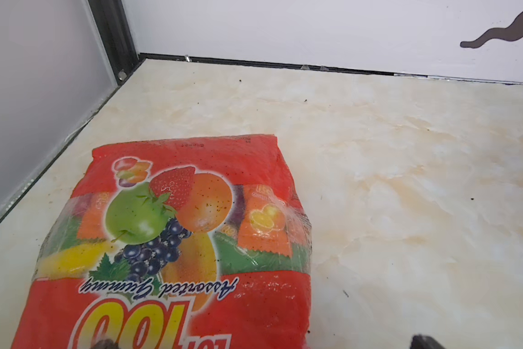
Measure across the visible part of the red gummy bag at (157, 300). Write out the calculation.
True size ≈ 13.5 cm
Edge pixels: (26, 302), (310, 298)
Size in the image = √((310 − 26)² + (302 − 298)²) = 284 px
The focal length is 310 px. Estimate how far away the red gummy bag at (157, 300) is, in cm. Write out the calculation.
Distance = focal length × true size / size in the image = 310 × 13.5 / 284 = 14.7 cm
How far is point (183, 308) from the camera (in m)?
0.144
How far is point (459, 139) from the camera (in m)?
0.297
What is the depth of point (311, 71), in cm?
39.1
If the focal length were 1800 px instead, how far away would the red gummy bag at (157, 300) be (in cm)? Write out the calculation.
Distance = focal length × true size / size in the image = 1800 × 13.5 / 284 = 85.6 cm
